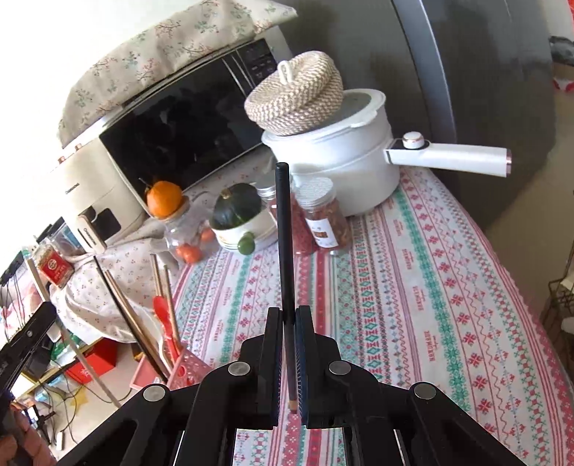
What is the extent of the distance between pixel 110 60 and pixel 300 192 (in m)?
0.51

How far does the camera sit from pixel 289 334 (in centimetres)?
11.4

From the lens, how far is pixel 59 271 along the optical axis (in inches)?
24.14

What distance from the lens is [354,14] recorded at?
453 millimetres

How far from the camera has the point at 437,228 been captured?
0.39m

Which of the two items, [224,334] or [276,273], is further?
[276,273]

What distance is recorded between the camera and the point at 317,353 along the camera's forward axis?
86mm

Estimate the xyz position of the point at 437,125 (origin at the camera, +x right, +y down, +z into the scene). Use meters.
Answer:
(0.317, -0.229, 0.476)

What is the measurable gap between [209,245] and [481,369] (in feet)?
1.90

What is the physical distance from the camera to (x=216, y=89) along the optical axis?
55.0cm

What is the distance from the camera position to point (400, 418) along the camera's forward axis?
0.06 meters

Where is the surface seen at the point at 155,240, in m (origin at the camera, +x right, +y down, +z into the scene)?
(-0.345, 0.019, 0.658)

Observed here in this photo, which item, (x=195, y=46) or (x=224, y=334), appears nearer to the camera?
(x=224, y=334)

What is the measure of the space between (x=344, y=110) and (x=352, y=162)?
97 millimetres

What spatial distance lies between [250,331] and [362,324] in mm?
170

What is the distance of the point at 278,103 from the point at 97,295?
708mm

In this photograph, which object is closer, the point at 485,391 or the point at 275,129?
the point at 485,391

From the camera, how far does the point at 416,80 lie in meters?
0.45

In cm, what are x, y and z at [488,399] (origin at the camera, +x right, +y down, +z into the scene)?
(20.6, 16.8, 17.9)

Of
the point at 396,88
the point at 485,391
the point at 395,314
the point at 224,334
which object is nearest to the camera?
the point at 485,391

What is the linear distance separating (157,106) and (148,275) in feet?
1.46

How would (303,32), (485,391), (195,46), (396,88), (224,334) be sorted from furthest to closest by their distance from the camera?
(303,32), (396,88), (195,46), (224,334), (485,391)

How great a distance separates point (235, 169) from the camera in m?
0.68
